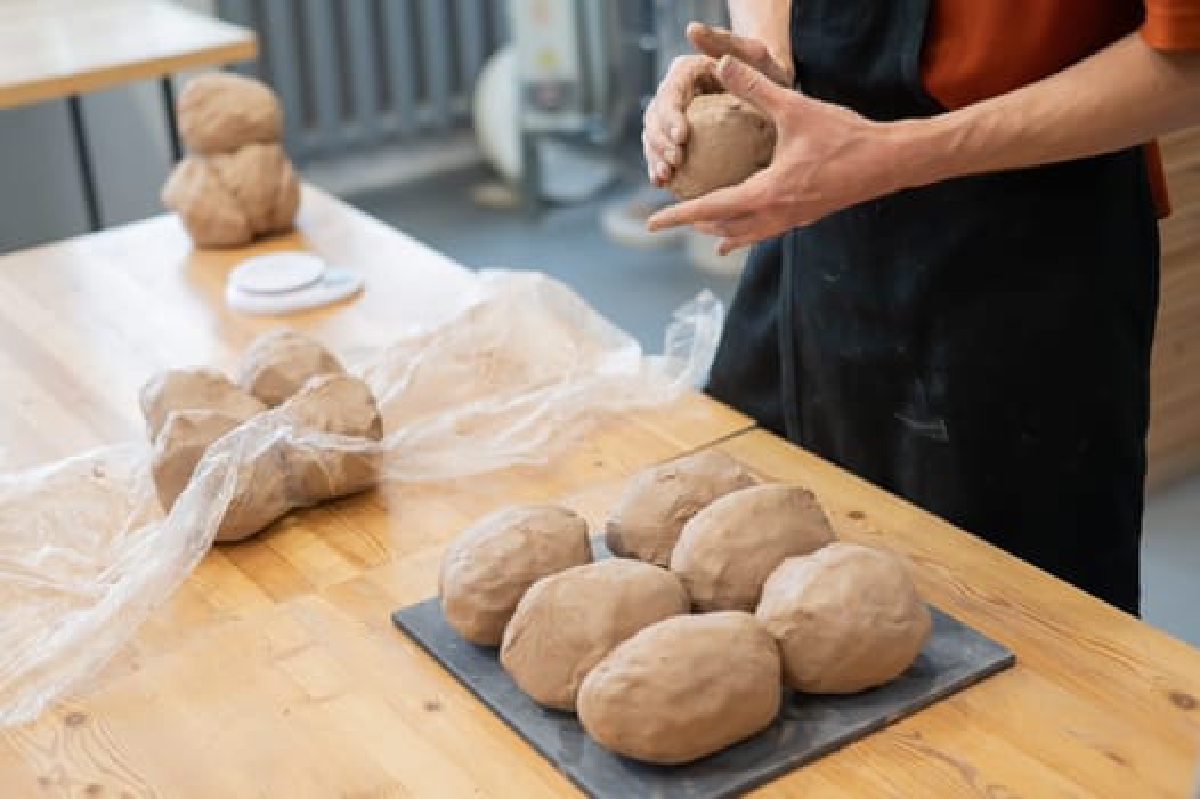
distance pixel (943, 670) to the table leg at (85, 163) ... 226 cm
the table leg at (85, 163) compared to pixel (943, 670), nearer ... Pixel (943, 670)
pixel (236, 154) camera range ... 308 cm
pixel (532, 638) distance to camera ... 199 cm
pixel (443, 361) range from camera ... 263 cm
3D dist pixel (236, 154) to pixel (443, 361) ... 58 cm
